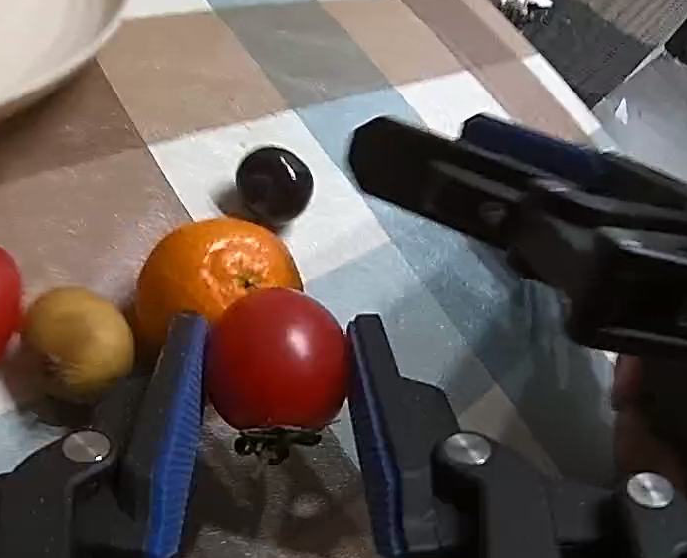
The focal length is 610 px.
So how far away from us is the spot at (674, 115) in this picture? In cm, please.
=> About 175.7 cm.
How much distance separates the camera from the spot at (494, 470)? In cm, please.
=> Looks like 7.8 cm.
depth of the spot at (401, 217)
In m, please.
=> Close to 0.234 m.
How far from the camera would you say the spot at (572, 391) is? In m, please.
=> It's 0.231 m away.
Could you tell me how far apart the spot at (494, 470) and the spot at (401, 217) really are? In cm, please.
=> Close to 16.3 cm.
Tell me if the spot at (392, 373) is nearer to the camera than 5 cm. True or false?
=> False
